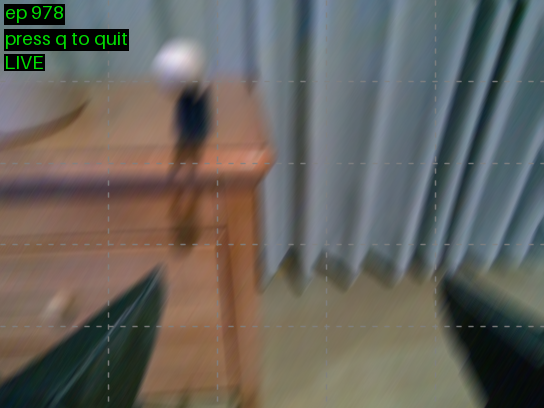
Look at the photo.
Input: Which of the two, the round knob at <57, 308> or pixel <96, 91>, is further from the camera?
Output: pixel <96, 91>
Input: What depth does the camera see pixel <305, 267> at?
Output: about 84.1 centimetres
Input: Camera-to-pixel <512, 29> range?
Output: about 62.9 centimetres
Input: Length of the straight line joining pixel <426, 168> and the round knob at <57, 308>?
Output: about 70.2 centimetres
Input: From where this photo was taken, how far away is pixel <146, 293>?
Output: about 8.8 centimetres
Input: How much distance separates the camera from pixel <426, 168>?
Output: about 72.6 centimetres
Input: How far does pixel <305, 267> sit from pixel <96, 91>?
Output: about 58.0 centimetres
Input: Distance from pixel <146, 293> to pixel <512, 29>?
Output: about 80.9 centimetres
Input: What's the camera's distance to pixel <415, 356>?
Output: about 74.5 centimetres
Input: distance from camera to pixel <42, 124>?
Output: about 36.8 centimetres
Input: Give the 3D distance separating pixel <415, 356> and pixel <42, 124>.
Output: about 80.3 centimetres
